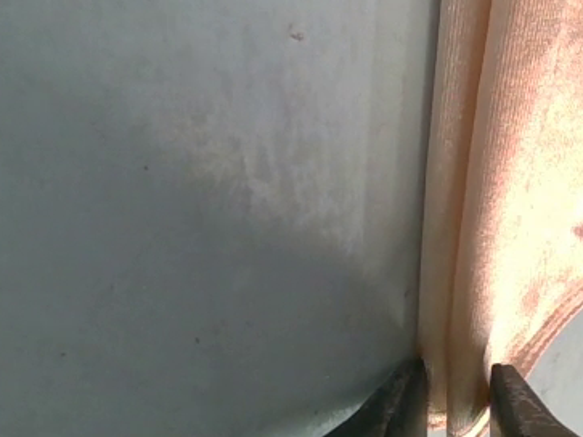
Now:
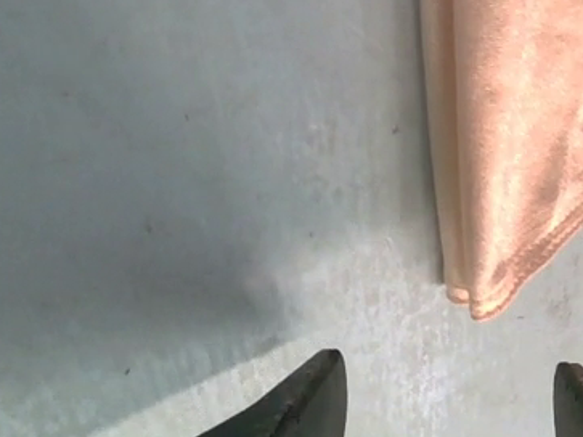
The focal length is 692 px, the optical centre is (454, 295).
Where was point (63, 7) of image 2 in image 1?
[64, 265]
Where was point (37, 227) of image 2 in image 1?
out of view
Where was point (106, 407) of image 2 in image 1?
out of view
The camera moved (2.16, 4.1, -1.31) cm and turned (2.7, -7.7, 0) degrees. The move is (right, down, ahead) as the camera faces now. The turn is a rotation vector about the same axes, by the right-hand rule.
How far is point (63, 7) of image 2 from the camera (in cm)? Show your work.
Same point in image 1: (64, 265)
Lens distortion: small
Corrected for the turn = (64, 265) rotated by (-2.7, 7.7, 0) degrees = (179, 299)
Shift in y = 299 - 7 = 292 px
Pixels from centre = 299 - 295 = 4 px
Depth = (focal length * move down - pixels from centre * move ahead) / shift = (692 * 4.1 - 4 * (-1.31)) / 292 = (2837.2 - (-5.24)) / 292 = 2842.44 / 292 = 9.7 cm
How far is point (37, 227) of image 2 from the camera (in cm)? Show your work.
Same point in image 1: out of view, so can't triangulate
Estimated depth ≈ 10.7 cm
